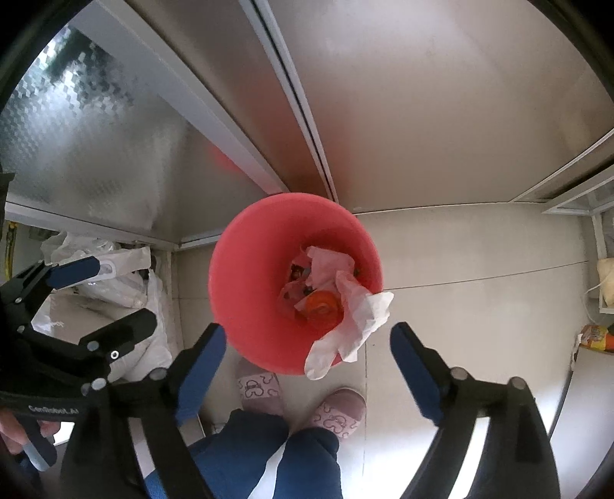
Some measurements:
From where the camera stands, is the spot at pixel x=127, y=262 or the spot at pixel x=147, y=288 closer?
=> the spot at pixel x=127, y=262
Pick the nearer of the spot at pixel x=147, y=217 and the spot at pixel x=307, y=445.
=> the spot at pixel x=147, y=217
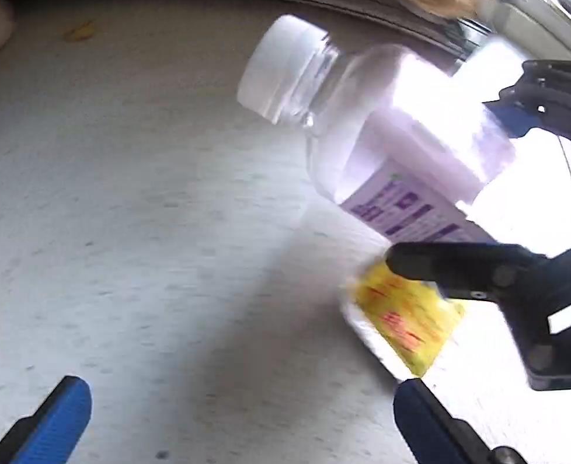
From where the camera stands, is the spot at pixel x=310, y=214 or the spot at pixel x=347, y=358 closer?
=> the spot at pixel x=347, y=358
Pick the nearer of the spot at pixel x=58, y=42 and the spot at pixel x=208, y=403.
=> the spot at pixel x=208, y=403
